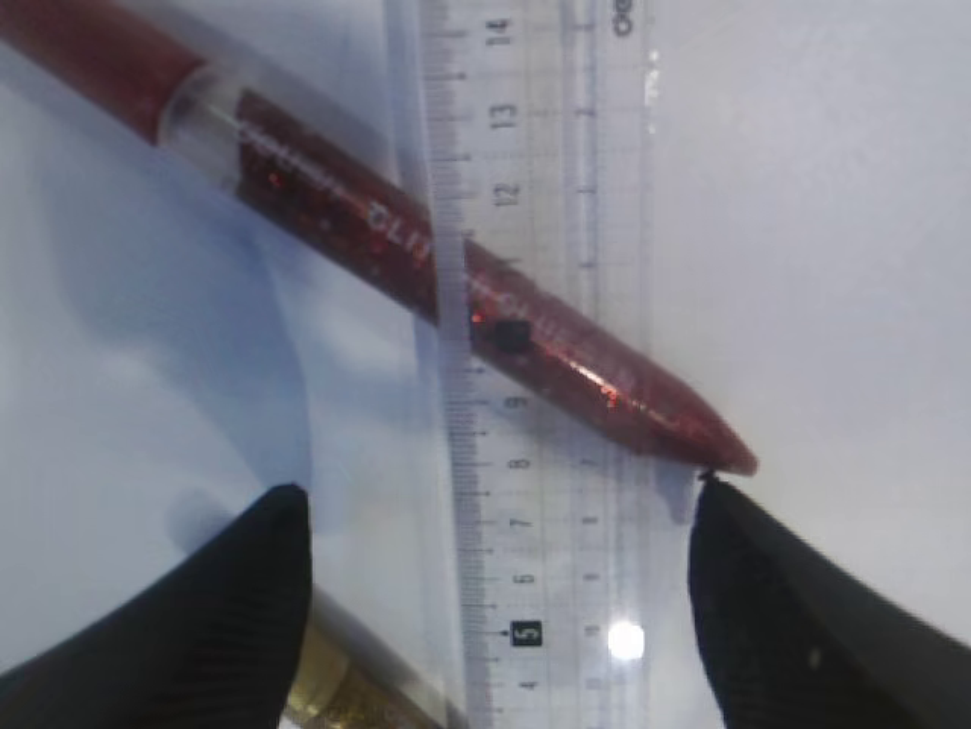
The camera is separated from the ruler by 10.5 cm.
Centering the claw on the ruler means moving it 0.5 cm to the right and 6.8 cm up.
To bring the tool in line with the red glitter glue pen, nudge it left.
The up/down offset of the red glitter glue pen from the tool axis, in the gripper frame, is 7.0 cm up.
